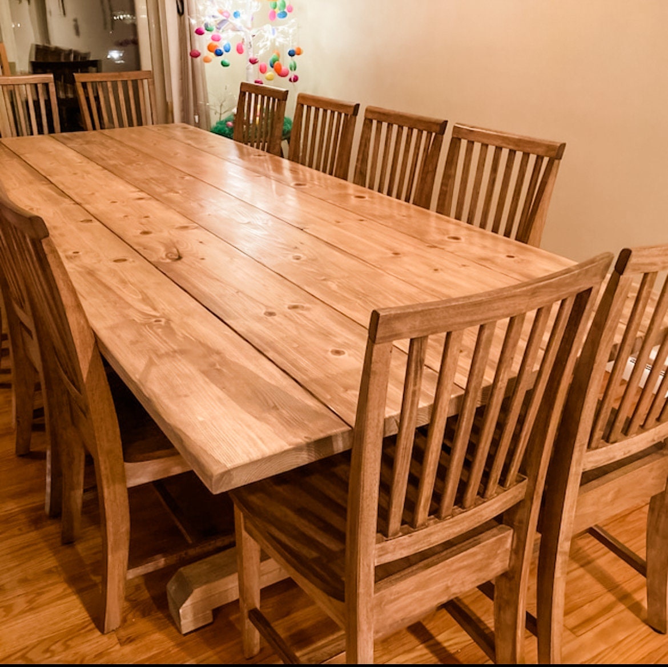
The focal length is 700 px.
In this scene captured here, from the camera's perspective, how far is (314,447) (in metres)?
1.00

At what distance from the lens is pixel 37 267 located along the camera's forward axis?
1213 millimetres

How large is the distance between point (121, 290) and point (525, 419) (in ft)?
2.87

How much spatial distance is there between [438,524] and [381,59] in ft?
10.5

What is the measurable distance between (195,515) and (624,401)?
1.20 meters

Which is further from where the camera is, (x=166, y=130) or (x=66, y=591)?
(x=166, y=130)

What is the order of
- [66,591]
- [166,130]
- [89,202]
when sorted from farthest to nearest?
[166,130] > [89,202] > [66,591]

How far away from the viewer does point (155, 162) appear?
8.46 ft

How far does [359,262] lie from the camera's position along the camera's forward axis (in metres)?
1.68

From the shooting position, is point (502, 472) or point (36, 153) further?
point (36, 153)

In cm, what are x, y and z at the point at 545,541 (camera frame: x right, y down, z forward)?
(40, 40, 134)

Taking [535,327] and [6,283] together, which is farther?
[6,283]

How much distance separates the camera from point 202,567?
5.20 ft

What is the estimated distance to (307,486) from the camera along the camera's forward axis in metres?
1.30

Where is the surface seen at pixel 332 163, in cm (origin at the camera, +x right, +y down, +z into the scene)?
(-1, -67, 274)

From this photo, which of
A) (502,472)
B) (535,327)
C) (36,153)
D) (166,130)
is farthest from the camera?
(166,130)

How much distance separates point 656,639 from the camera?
157 cm

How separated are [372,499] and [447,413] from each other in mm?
163

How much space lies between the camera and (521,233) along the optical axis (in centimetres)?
202

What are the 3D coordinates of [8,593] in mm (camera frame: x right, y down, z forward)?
(-768, 614, 1649)

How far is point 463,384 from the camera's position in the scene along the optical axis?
44.8 inches

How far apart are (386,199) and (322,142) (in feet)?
2.16

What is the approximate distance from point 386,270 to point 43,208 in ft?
3.42
